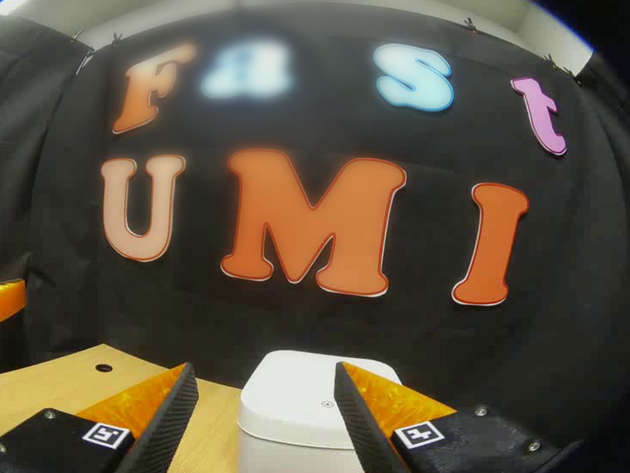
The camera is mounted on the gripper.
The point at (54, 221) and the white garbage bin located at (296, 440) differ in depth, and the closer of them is the white garbage bin located at (296, 440).
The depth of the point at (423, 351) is 22 inches.
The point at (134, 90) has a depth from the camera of 23 inches.
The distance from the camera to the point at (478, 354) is 21 inches.
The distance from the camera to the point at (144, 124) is 23 inches.
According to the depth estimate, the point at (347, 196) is 21 inches from the camera.
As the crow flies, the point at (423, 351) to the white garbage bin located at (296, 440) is 18 inches.
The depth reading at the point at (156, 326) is 24 inches.
